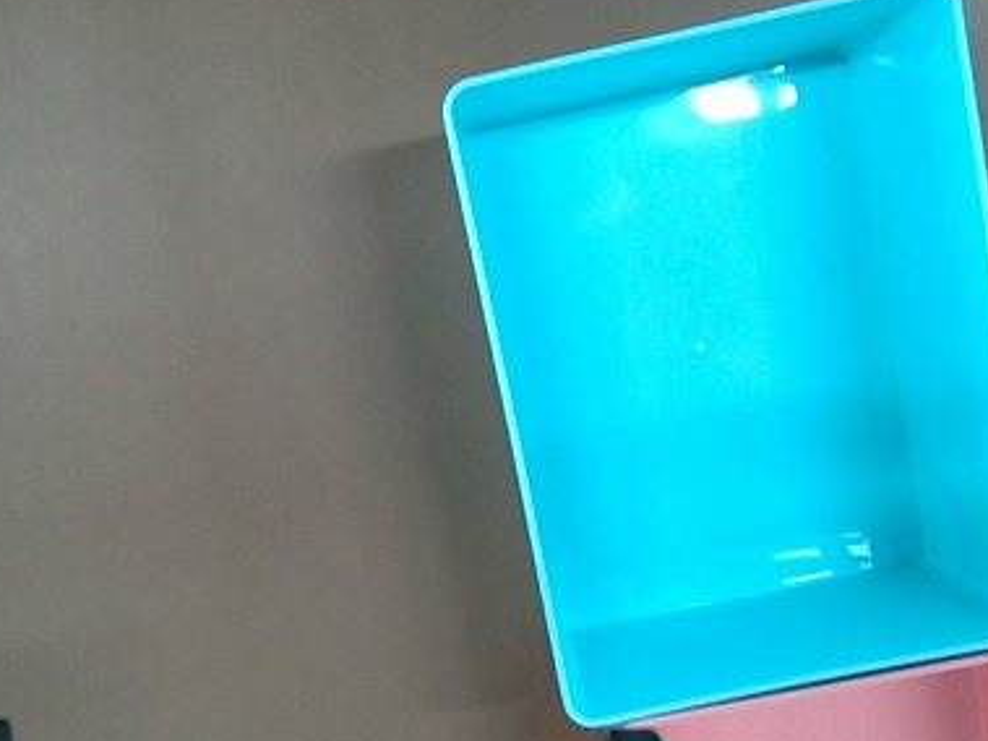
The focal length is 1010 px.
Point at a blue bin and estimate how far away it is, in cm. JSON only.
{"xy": [728, 220], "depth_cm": 56.9}
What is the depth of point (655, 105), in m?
0.564
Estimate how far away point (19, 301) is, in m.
0.586
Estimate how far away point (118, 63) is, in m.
0.571
